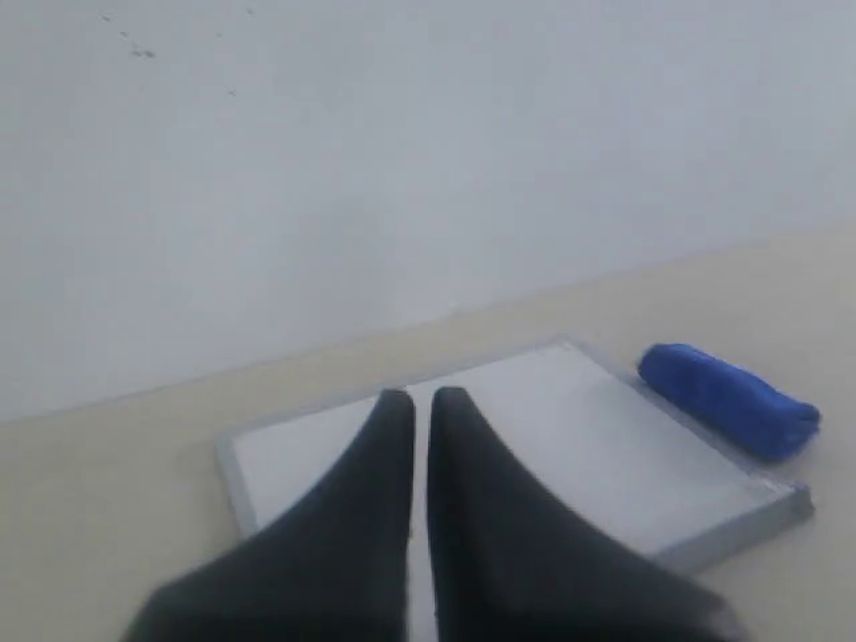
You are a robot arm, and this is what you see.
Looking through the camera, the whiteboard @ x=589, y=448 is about 23 inches away.
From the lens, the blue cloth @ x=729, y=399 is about 23 inches away.
